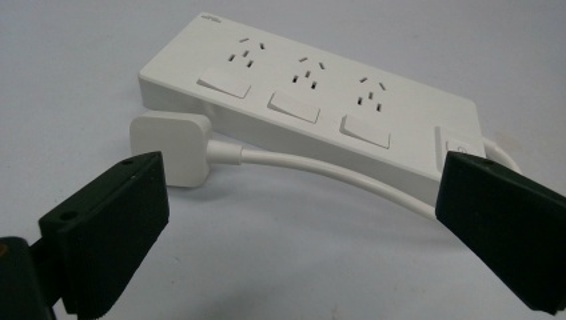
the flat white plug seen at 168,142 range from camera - 13.9 centimetres.
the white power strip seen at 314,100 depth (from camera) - 18.0 centimetres.
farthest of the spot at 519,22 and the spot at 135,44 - The spot at 519,22.
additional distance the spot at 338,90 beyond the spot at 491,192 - 11.2 centimetres.
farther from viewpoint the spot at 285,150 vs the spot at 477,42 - The spot at 477,42.
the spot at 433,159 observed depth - 16.7 centimetres.
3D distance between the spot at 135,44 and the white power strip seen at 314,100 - 14.9 centimetres.
